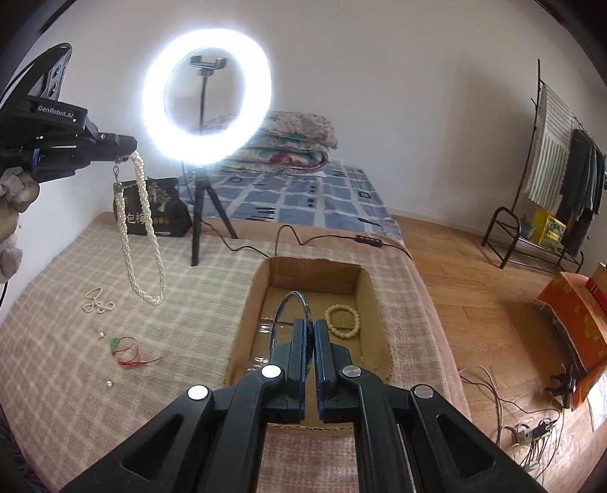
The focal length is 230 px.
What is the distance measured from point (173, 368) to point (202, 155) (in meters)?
0.363

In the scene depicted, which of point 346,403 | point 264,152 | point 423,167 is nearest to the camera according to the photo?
point 346,403

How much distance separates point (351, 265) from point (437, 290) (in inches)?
32.33

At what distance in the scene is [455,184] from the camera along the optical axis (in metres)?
1.502

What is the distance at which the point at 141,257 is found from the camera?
0.442 metres

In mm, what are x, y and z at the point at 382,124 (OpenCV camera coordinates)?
(532, -839, 1380)

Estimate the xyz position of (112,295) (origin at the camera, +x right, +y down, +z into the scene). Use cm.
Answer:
(-36.8, 8.5, 33.2)

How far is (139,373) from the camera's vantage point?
0.225m

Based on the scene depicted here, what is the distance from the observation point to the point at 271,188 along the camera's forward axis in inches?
37.09

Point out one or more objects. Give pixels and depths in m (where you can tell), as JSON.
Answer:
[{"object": "green charm", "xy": [114, 343], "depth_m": 0.250}, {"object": "blue bangle", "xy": [289, 309]}, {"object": "tripod", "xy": [198, 218], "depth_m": 0.442}, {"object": "black bag", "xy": [163, 212], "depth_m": 0.500}, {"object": "necklace", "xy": [145, 235]}, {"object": "cream bead bracelet", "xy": [342, 320]}]

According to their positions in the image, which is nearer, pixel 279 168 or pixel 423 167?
pixel 279 168

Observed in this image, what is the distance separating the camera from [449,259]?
1.229 metres

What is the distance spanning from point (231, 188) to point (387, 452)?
969 millimetres

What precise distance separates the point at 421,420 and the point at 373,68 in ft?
5.674

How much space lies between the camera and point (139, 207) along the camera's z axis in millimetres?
492

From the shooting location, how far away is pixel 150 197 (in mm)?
486

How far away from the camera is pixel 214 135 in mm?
369

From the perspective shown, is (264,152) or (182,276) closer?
(182,276)
